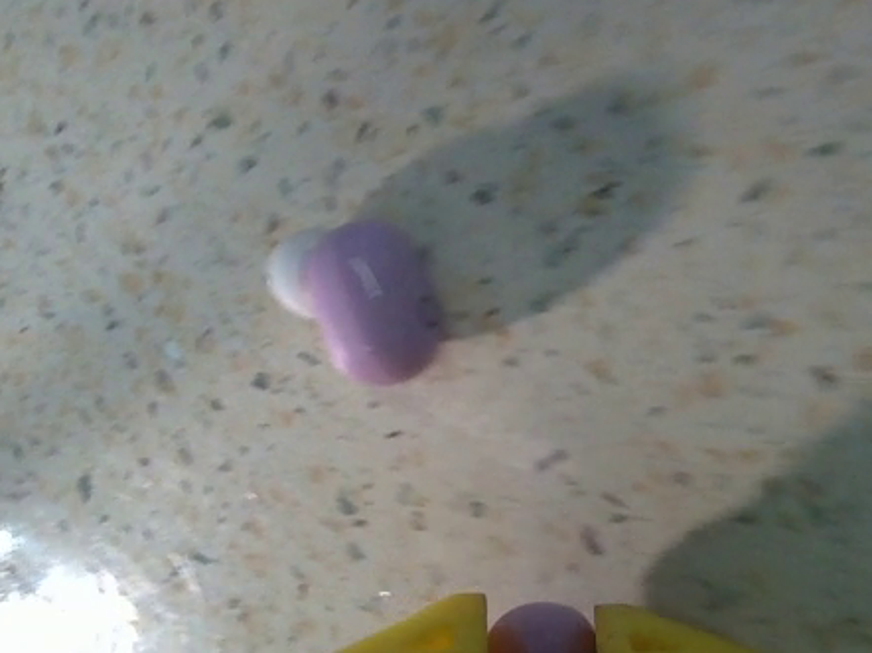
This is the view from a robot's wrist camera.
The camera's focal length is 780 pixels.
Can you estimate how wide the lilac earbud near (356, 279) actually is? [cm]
1.6
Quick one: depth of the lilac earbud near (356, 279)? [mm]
95
